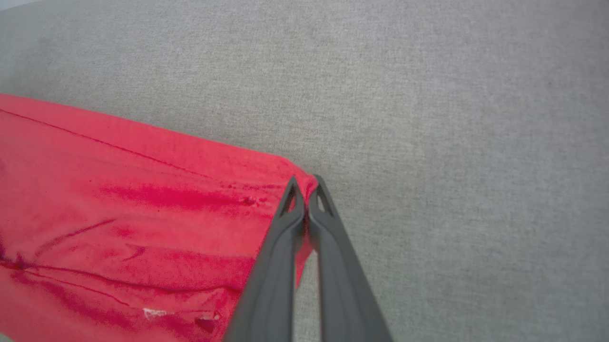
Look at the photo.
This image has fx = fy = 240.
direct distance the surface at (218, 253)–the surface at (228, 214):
3 cm
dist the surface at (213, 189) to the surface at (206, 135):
5 cm
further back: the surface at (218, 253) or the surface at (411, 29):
the surface at (411, 29)
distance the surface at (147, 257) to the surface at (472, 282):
22 cm
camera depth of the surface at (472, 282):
14 cm
